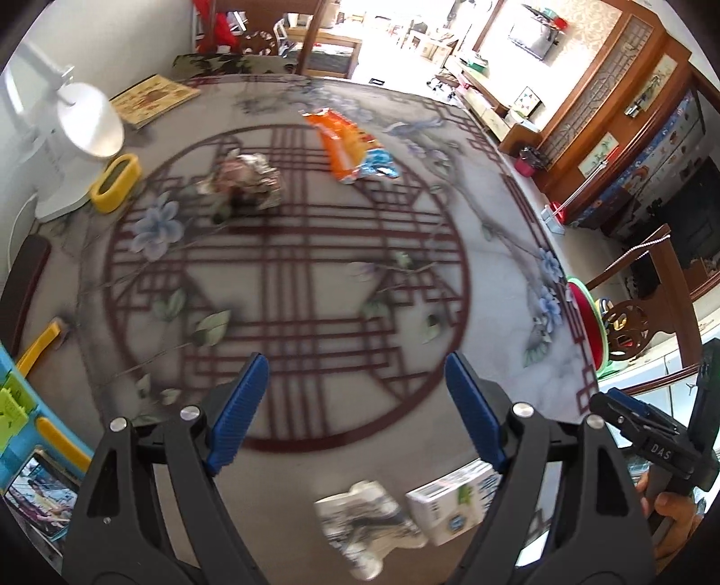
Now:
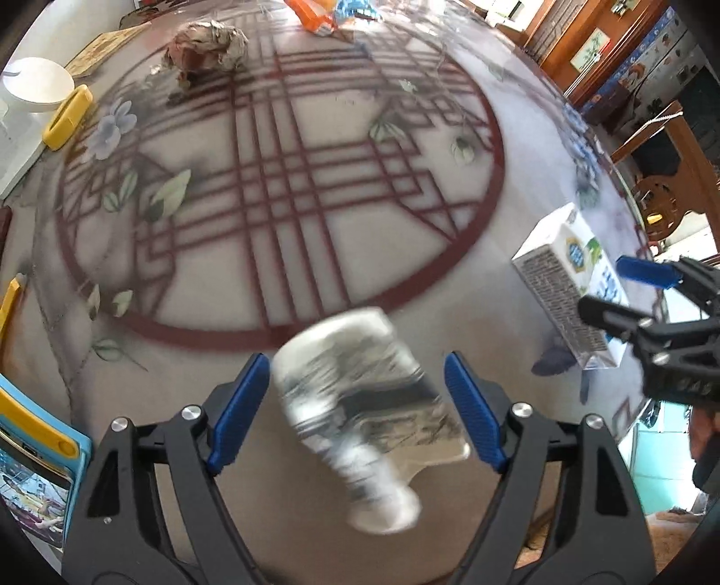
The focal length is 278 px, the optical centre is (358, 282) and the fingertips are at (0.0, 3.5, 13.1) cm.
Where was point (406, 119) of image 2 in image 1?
[393, 297]
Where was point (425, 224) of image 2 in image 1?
[387, 389]
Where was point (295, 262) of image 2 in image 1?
[296, 403]
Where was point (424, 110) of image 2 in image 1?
[410, 287]
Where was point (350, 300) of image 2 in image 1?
[327, 433]
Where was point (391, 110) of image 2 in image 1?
[383, 288]
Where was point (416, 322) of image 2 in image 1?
[365, 451]
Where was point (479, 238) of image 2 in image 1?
[423, 400]
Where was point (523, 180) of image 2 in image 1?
[474, 350]
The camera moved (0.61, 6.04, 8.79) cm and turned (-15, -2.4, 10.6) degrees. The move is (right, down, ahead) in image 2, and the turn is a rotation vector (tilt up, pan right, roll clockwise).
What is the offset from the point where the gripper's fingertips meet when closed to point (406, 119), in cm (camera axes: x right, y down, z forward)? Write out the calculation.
In image 1: (393, 297)
Lens distortion: too large to triangulate
Depth by eye ~ 18.4 cm
Right of the camera ~ 3.7 cm
Down from the camera ~ -12.5 cm
Offset = (right, down, depth) - fingertips = (3.7, -12.5, 18.4) - (0.0, 3.5, 13.1) = (3.7, -16.0, 5.3) cm
Between the fingers? no
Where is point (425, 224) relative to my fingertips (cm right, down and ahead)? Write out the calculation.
In image 1: (387, 389)
Lens distortion: too large to triangulate
Depth by eye ~ 16.2 cm
Right of the camera ~ 4.1 cm
Down from the camera ~ -3.5 cm
Offset = (right, down, depth) - fingertips = (4.1, -3.5, 16.2) - (0.0, 3.5, 13.1) = (4.1, -7.0, 3.1) cm
Between the fingers? no
